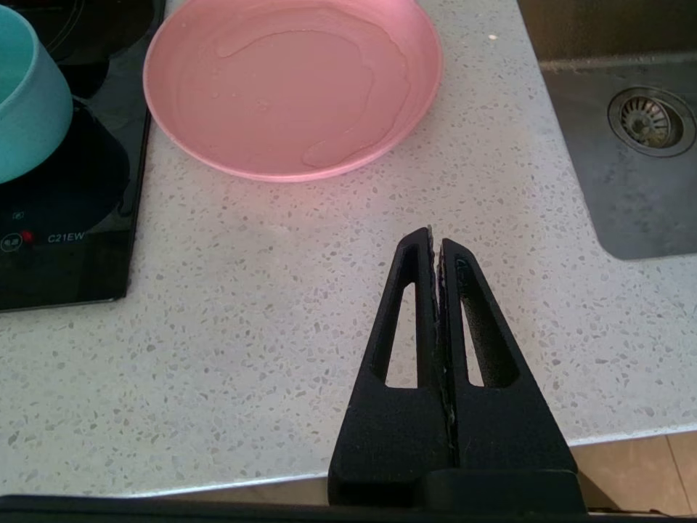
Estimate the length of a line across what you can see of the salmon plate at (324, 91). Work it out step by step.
Real size ~ 19.6 cm
Edges: (144, 91), (437, 91)
Size in the image = 437 - 144 = 293 px
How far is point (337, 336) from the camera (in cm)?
27.5
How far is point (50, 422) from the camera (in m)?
0.25
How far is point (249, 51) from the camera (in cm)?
36.4
